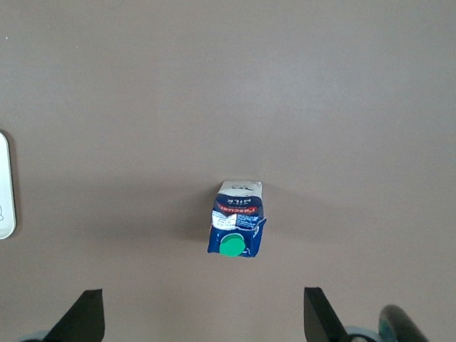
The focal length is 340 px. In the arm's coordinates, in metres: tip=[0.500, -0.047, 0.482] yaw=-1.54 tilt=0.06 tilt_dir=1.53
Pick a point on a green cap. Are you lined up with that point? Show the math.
Green cap: pixel (233, 245)
Where the gripper would land: (234, 173)
Gap right in the picture: about 0.005 m
Gap up in the picture: about -0.075 m
Picture right, in the arm's axes = (cos(yaw), sin(yaw)) = (cos(-1.54), sin(-1.54)) = (0.031, -1.000)
Picture up, in the arm's axes = (-sin(yaw), cos(yaw)) = (1.000, 0.031)
Move = gap right * picture right + gap up * picture up = 0.005 * (0.031, -1.000) + (-0.075) * (1.000, 0.031) = (-0.075, -0.007) m
New position = tip + move = (0.500, -0.047) + (-0.075, -0.007) = (0.425, -0.054) m
Distance to move = sqrt((-0.075)^2 + (-0.007)^2) = 0.075 m
Lined up (within 0.02 m)? 0.075 >= 0.02, so no
